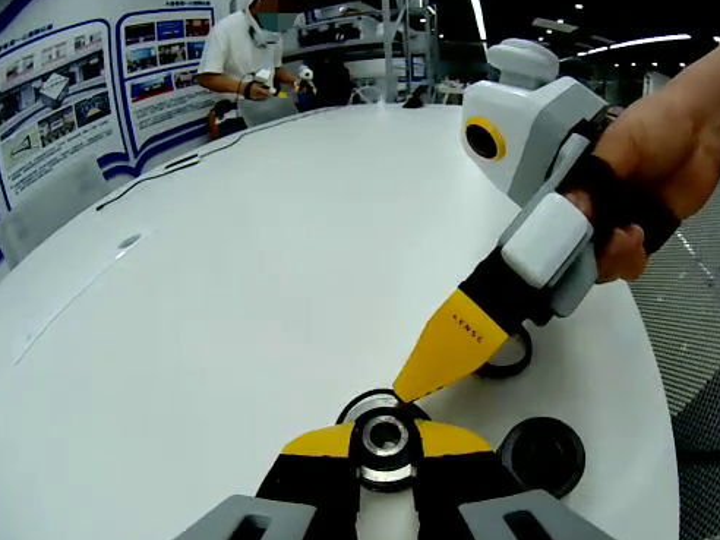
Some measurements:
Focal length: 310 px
point (350,27) → the wheel at pixel (387,438) length: 2.62 meters
point (395,454) depth from viewpoint: 0.11 meters
point (350,27) depth (from camera): 1.86 meters
closer to viewer point (240,57) vs the wheel at pixel (387,438): the wheel at pixel (387,438)
lens-to-point (117,340) distance: 0.20 meters
point (593,72)–point (398,47) distance: 3.74 meters
point (337,57) vs point (593,72) farther: point (593,72)
Distance (point (395,454), point (240,57)): 1.60 meters
